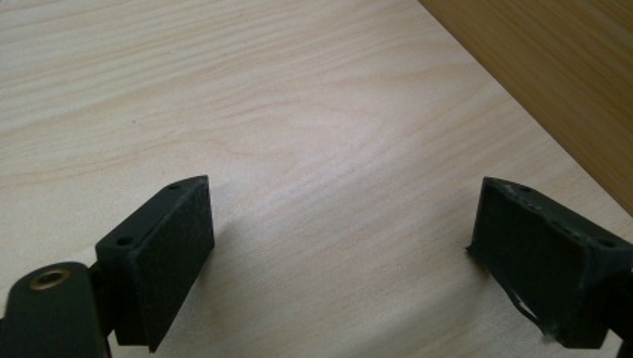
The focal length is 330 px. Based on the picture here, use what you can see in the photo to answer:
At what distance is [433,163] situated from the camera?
11.3 centimetres

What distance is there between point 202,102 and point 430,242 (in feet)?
0.323

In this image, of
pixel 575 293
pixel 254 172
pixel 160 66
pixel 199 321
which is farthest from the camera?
pixel 160 66

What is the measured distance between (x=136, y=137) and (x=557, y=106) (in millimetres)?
151

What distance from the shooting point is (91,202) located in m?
0.108

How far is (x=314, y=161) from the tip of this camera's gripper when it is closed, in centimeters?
1.7

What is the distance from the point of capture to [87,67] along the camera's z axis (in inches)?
5.41

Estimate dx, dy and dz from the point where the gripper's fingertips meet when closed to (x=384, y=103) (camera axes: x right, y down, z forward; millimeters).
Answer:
(17, -37, 13)

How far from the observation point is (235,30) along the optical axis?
5.82 inches

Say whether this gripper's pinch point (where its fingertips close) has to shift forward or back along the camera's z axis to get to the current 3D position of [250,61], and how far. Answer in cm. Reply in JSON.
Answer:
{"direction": "forward", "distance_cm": 2.4}

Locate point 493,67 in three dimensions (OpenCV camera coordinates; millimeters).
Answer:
(71, -45, 130)

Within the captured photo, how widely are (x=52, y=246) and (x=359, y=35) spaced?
0.461ft

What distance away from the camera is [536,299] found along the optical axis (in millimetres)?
70

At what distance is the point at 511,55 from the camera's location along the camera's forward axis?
0.121m

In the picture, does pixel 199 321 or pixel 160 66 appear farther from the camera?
pixel 160 66

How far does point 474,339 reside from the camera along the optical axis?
8.7 cm

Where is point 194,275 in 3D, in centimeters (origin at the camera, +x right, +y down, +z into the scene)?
(-3.3, 2.6, 8.7)

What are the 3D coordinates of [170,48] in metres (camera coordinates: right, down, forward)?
(-0.064, -0.058, 0.143)

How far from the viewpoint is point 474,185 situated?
0.109 meters

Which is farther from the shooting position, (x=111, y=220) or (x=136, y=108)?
(x=136, y=108)

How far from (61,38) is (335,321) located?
6.69 inches

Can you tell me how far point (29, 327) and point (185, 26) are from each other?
13.9cm

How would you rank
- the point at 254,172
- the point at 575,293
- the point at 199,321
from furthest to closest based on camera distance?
the point at 254,172, the point at 199,321, the point at 575,293

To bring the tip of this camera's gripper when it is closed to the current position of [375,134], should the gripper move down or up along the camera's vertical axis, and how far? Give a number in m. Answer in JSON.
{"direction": "up", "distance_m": 0.024}

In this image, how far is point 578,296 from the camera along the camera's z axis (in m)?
0.060

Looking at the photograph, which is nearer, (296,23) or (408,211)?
(408,211)

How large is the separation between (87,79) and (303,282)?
12.3cm
